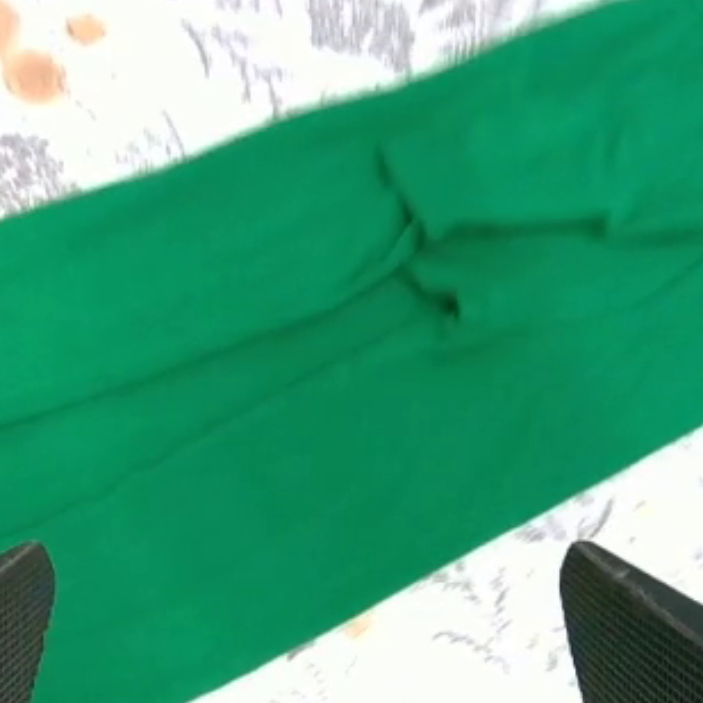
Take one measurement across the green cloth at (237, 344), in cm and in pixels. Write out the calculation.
Physical size ≈ 24.2 cm
Edge pixels: (174, 166), (336, 623)
Size in pixels = √((336 - 174)² + (623 - 166)²) = 485 px
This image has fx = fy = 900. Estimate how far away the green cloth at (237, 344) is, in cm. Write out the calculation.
Distance from the camera = focal length · physical size / size in pixels = 900 · 24.2 / 485 = 44.9 cm
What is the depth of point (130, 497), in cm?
42.4
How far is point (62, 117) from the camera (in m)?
0.451
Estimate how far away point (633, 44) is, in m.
0.491
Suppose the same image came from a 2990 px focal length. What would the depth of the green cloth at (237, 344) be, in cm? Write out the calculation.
Distance from the camera = focal length · physical size / size in pixels = 2990 · 24.2 / 485 = 149.2 cm
